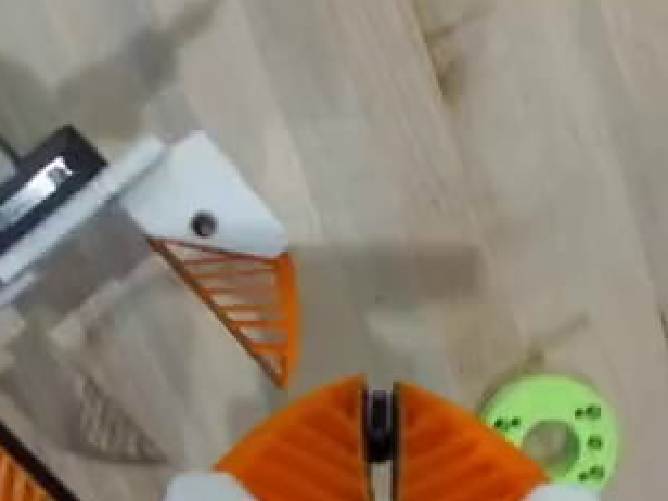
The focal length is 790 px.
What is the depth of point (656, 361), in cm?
50.4
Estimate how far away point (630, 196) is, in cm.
48.4
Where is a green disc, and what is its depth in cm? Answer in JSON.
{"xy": [547, 406], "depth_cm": 47.8}
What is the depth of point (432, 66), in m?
0.46
